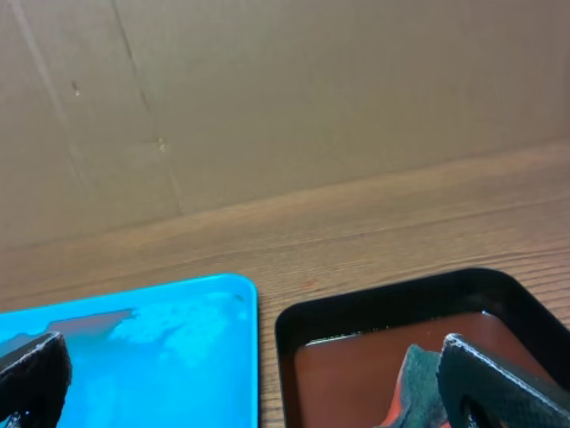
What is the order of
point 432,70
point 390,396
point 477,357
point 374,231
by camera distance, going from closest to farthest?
point 477,357
point 390,396
point 374,231
point 432,70

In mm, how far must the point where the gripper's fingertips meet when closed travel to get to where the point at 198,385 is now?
255

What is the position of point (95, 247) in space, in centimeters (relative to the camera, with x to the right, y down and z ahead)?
(-30.7, 5.5, 59.9)

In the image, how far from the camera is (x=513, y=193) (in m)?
0.511

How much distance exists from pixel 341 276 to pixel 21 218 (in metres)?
0.570

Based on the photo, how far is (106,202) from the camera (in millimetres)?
634

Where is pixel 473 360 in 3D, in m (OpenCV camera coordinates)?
(0.039, 0.031, 0.085)

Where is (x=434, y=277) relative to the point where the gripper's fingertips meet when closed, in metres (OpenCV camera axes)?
(0.130, 0.018, 0.234)

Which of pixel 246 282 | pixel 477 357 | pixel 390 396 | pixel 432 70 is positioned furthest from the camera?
pixel 432 70

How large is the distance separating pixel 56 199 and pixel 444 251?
0.599 metres

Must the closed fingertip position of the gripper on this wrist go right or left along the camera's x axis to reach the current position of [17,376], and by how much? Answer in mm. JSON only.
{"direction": "left", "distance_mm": 44}

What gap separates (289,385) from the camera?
0.298 meters

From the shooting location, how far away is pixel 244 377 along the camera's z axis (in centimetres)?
31.7

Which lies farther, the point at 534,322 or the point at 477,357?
the point at 534,322

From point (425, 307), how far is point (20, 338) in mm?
435

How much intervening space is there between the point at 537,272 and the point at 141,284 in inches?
16.81

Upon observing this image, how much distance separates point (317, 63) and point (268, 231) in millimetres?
252

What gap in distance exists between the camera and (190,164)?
615 millimetres

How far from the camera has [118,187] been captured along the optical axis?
0.624 metres

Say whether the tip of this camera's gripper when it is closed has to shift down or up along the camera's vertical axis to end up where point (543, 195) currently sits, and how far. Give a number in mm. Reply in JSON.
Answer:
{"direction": "up", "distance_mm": 57}

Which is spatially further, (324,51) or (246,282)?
(324,51)

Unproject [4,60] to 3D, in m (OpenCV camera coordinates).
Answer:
(-0.414, -0.228, 0.529)

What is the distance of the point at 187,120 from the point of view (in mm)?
584

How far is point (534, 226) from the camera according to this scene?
1.437 ft

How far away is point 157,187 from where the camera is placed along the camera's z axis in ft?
2.058

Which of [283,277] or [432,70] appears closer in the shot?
[283,277]
